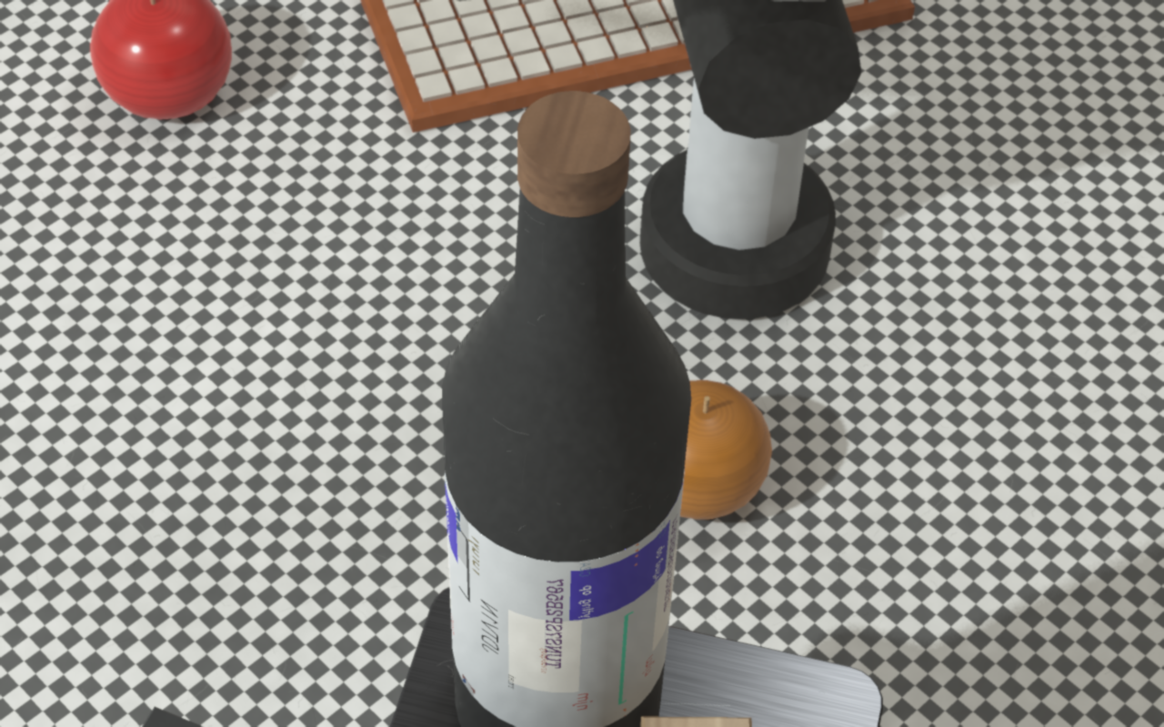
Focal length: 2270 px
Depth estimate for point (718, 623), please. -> 1.067 metres
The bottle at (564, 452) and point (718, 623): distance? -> 0.425 metres
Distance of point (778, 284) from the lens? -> 1.158 metres
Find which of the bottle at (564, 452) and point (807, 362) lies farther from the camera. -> point (807, 362)
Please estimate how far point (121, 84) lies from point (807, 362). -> 0.395 metres
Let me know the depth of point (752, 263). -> 1.157 metres
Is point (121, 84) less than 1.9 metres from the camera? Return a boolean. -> true
